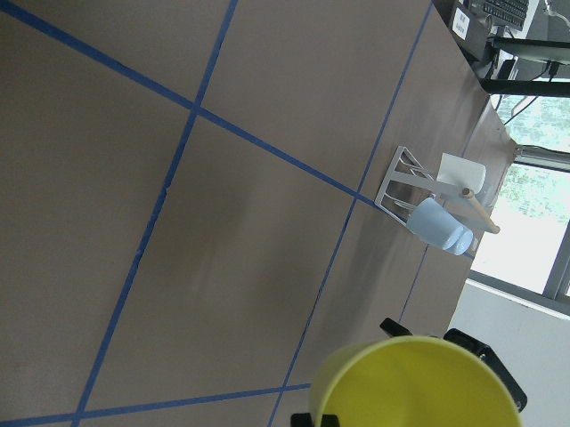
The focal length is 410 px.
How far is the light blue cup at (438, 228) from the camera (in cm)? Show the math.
Actual span ≈ 9.7 cm
Endpoints: (415, 208), (454, 243)
Apparent span = √((454 - 415)² + (243 - 208)²) = 52 px
Distance from the camera = focal length · actual span / apparent span = 410 · 9.7 / 52 = 76.5 cm
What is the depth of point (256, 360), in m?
0.713
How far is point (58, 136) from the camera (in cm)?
40.0
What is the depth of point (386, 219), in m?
0.897
